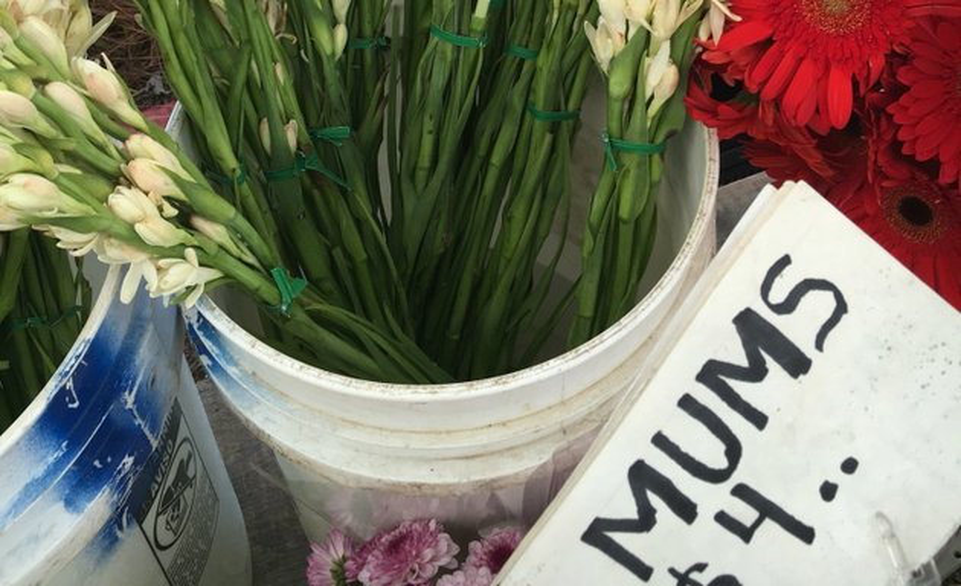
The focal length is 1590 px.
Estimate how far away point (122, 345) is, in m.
0.872
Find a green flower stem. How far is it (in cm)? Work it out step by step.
Location: (336, 339)
Edge pixels: (199, 257), (449, 379)
Apparent size = √((449 − 199)² + (379 − 257)²) = 278 px
Real size ≈ 15.9 cm
Depth = focal length × real size / apparent size = 1590 × 15.9 / 278 = 90.9 cm
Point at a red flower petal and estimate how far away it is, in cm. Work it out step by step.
Location: (839, 96)
Edge pixels: (838, 67), (839, 127)
Apparent size = √((839 − 838)² + (127 − 67)²) = 60 px
Real size ≈ 3.1 cm
Depth = focal length × real size / apparent size = 1590 × 3.1 / 60 = 82.2 cm
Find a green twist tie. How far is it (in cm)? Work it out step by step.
Location: (302, 168)
Edge pixels: (264, 171), (345, 182)
Apparent size = √((345 − 264)² + (182 − 171)²) = 82 px
Real size ≈ 4.8 cm
Depth = focal length × real size / apparent size = 1590 × 4.8 / 82 = 93.1 cm
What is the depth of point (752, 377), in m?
0.769
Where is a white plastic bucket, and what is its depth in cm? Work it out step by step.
Location: (462, 421)
Edge pixels: (284, 472), (710, 257)
Apparent size = √((710 − 284)² + (472 − 257)²) = 477 px
Real size ≈ 26.6 cm
Depth = focal length × real size / apparent size = 1590 × 26.6 / 477 = 88.7 cm
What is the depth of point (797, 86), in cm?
83.9
